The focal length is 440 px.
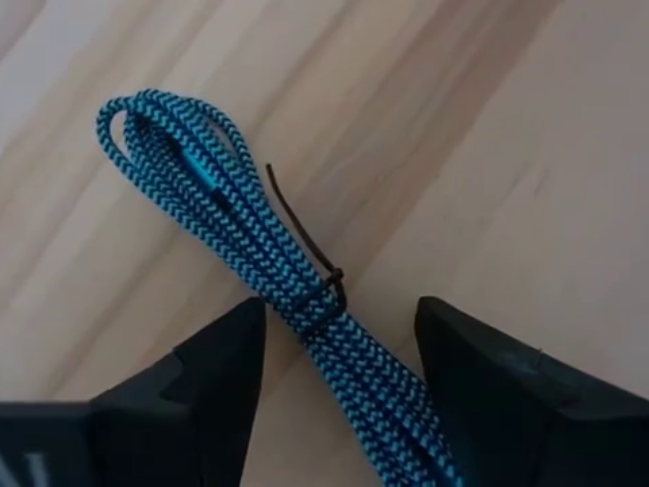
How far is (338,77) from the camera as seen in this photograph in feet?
0.36

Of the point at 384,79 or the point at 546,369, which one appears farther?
the point at 384,79

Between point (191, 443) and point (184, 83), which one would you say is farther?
point (184, 83)

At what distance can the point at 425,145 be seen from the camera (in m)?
0.10

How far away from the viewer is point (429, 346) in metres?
0.10

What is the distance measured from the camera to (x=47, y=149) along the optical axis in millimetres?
113

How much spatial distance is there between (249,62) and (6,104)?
6.9 centimetres

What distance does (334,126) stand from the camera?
0.349 ft

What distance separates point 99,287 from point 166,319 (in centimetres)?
2.0

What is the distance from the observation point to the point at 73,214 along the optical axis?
110 millimetres

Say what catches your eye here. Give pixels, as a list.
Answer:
- blue cable (267, 272)

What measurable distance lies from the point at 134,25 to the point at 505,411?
127mm

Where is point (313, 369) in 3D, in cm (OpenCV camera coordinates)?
(-0.3, 2.9, 10.1)

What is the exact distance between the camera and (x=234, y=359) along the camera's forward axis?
0.07 meters

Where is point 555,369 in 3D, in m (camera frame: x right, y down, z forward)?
(0.037, 0.020, 0.070)

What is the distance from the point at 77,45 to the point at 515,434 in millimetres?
138

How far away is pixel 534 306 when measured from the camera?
9.5 cm
